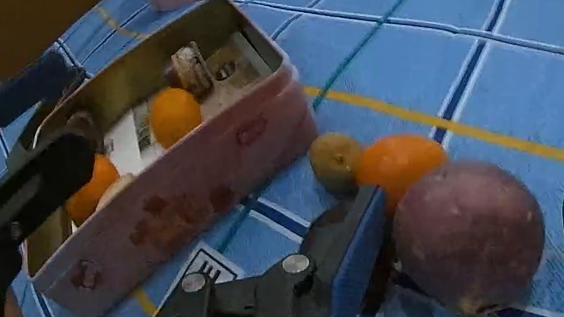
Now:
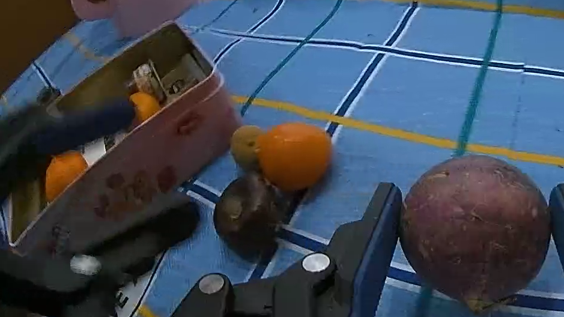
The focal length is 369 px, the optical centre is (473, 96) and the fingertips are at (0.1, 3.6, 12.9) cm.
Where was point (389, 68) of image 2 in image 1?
[495, 60]
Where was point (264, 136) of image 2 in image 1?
[360, 152]
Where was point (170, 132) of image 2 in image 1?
[228, 141]
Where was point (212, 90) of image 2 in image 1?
[282, 88]
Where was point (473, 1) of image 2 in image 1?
out of view
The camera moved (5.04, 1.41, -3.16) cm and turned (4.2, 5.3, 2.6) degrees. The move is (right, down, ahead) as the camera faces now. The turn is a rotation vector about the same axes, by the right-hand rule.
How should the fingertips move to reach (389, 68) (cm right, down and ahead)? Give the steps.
Same point in image 1: (495, 60)
Lens distortion: small
Corrected for the turn = (495, 60) rotated by (-4.2, -5.3, -2.6) degrees = (460, 87)
Parallax in x = 460 - 389 = 71 px
Pixels from centre = 460 - 473 = -13 px
Depth = (focal length * move right - pixels from centre * move ahead) / parallax = (369 * 5.04 - (-13) * (-3.16)) / 71 = (1859.76 - 41.08) / 71 = 1818.68 / 71 = 25.6 cm
Right of the camera = (x - centre x) * depth / focal length = (389 - 473) * 25.6 / 369 = -5.8 cm
Down from the camera = (y - centre y) * depth / focal length = (68 - 96) * 25.6 / 369 = -1.9 cm
From the fingertips = (right, down, depth) - fingertips = (-5.8, -1.9, 25.6) - (0.1, 3.6, 12.9) = (-5.9, -5.5, 12.7) cm
Would closing now pinch that exact spot? no
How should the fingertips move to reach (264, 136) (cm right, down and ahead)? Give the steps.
Same point in image 1: (360, 152)
Lens distortion: too large to triangulate
Estimated depth: about 16.6 cm
Right of the camera: about -10.7 cm
Down from the camera: about 2.1 cm
From the fingertips = (right, down, depth) - fingertips = (-10.7, 2.1, 16.6) - (0.1, 3.6, 12.9) = (-10.8, -1.5, 3.7) cm
Would closing now pinch that exact spot? no
